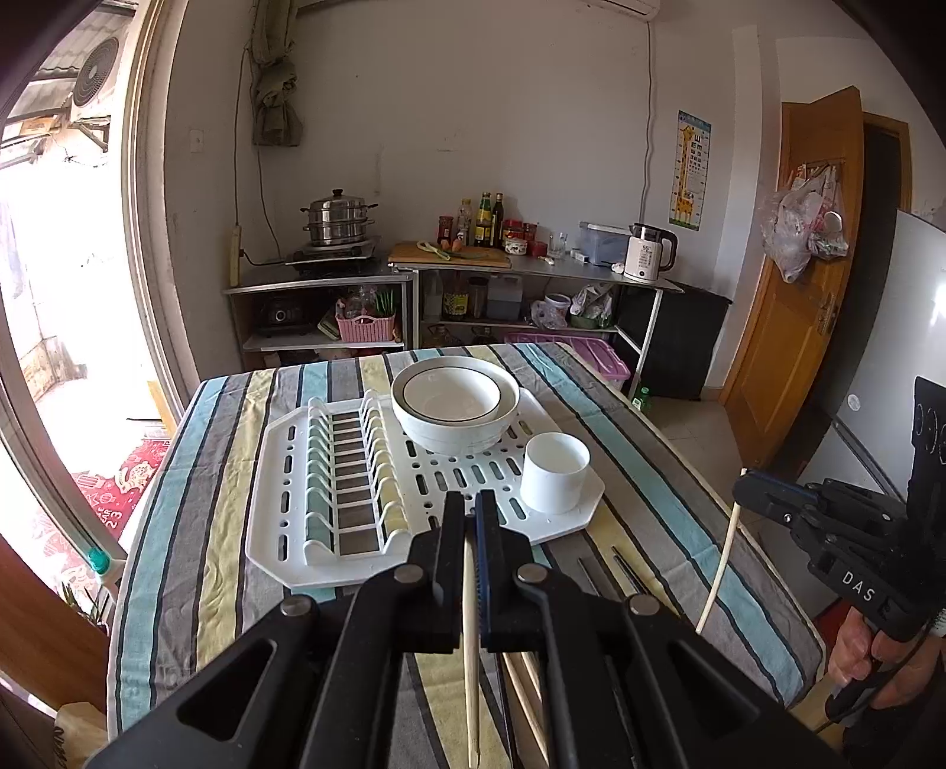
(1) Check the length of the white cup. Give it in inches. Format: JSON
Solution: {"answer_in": 3.5}
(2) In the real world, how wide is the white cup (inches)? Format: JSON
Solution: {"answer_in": 2.5}
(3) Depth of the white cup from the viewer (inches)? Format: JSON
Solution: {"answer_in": 15.1}
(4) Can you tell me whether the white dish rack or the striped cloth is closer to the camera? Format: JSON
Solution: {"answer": "striped cloth"}
